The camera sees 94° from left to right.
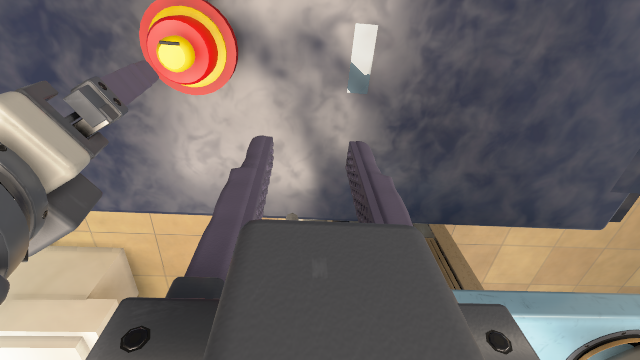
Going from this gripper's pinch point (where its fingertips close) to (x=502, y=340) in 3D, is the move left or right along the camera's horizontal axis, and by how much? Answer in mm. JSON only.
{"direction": "right", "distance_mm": 41}

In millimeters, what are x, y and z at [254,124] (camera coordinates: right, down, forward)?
(-83, -70, 383)

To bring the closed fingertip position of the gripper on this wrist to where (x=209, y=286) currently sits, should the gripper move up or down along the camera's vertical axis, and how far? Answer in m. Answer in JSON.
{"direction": "down", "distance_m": 0.041}

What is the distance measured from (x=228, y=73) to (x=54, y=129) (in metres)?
0.228

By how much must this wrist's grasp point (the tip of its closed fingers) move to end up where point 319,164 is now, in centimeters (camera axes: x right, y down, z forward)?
(0.5, -0.6, 24.8)

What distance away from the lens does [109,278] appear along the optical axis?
5.126 feet

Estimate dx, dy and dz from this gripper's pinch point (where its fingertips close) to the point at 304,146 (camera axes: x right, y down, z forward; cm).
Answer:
(-1.5, -2.9, 23.3)

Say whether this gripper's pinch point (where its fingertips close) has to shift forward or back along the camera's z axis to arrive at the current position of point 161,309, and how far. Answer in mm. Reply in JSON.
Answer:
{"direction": "back", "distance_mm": 110}

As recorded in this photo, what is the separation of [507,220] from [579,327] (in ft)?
0.529

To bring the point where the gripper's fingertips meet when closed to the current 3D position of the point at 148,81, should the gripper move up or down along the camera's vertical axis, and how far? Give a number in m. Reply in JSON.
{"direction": "up", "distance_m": 0.055}

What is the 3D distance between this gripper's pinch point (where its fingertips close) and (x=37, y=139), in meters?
0.119

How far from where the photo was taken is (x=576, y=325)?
0.400 m

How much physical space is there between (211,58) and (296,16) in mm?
101

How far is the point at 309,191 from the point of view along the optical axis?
43.8 cm

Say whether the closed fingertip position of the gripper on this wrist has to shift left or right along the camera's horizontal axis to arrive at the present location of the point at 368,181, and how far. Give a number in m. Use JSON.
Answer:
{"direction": "right", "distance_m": 0.026}

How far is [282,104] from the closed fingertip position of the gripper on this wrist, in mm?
221

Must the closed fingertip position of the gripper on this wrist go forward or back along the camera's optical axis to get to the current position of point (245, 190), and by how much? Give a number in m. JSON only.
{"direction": "back", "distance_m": 0.055}

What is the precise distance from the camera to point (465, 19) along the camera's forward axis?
33.1 centimetres

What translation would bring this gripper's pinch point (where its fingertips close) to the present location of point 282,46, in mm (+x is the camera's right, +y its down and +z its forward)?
(-37, -134, 169)

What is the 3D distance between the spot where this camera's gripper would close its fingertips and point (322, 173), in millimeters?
256
